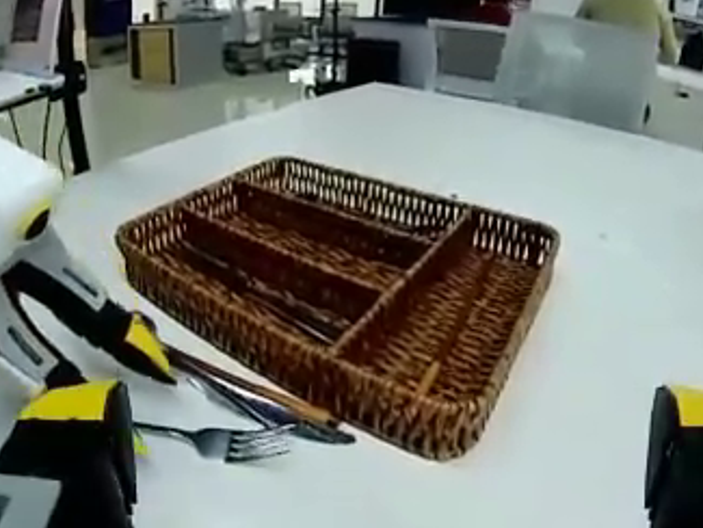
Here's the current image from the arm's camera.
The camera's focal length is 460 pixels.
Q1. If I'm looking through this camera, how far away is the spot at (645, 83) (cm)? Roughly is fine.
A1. 98 centimeters

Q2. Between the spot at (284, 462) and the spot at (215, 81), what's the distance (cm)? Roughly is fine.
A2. 557 centimeters

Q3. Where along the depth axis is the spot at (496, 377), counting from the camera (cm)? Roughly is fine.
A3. 27 centimeters

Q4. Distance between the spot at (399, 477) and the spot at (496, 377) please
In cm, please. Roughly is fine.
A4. 9 centimeters

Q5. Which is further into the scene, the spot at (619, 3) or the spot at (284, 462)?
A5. the spot at (619, 3)

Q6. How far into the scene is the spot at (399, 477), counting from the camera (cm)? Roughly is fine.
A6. 26 centimeters

